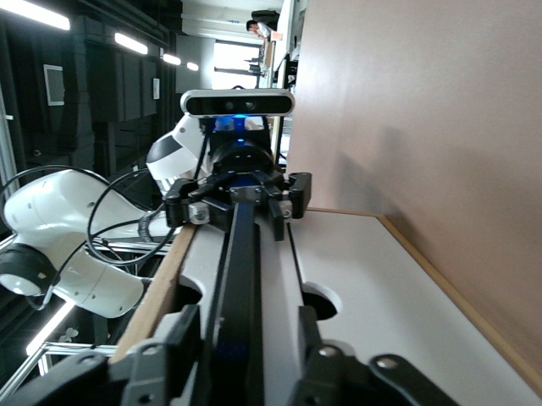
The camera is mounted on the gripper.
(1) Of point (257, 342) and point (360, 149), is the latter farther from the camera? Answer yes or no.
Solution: yes
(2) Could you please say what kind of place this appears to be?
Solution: It appears to be an indoor lab or workspace with bright strip lights.
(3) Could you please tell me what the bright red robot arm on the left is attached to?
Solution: The robot arm on the left is actually white and black, not bright red.
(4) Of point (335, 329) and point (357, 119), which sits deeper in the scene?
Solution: point (357, 119)
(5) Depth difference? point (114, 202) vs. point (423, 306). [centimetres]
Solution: 32.8 centimeters
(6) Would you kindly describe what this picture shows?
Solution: A sideways view shows a black gripper in the foreground, a white and black robot arm with a camera mounted on it, a white panel with round holes and wooden edging, and a person in the background.
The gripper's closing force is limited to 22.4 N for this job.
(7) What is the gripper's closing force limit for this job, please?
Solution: 22.4 N
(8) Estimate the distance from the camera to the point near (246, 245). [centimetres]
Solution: 18.6 centimeters
